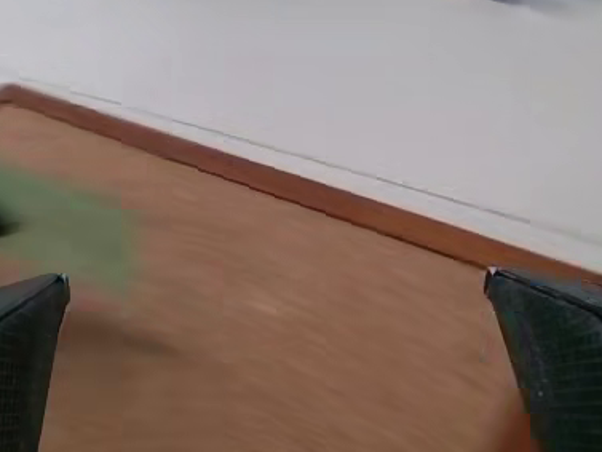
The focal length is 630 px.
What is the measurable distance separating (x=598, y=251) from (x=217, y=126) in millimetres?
212

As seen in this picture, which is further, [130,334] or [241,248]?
[241,248]

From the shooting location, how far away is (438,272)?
26.5 centimetres

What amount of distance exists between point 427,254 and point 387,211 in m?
0.032

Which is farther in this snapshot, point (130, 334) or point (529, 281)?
point (130, 334)

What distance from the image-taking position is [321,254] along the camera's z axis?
277 millimetres

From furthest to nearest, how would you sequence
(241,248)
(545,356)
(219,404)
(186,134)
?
(186,134), (241,248), (219,404), (545,356)

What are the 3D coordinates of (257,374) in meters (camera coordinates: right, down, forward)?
(-0.016, 0.055, 0.228)

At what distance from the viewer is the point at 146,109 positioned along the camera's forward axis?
39.9 centimetres

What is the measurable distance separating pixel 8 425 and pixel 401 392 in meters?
0.169

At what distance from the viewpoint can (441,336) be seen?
24.0cm

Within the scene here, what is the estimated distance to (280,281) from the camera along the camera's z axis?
0.265 meters

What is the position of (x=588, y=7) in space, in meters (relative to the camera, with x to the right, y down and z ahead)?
(0.202, -0.155, 0.470)

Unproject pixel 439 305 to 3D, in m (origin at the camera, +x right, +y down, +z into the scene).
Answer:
(0.053, 0.032, 0.251)

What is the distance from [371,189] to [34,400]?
0.252 m

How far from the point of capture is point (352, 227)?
29.0cm

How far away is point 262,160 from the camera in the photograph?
34.5 cm

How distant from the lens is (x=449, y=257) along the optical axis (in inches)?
10.69

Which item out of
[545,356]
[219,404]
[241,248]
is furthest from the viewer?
[241,248]

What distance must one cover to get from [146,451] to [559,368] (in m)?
0.157

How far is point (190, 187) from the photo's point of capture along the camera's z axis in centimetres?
32.0
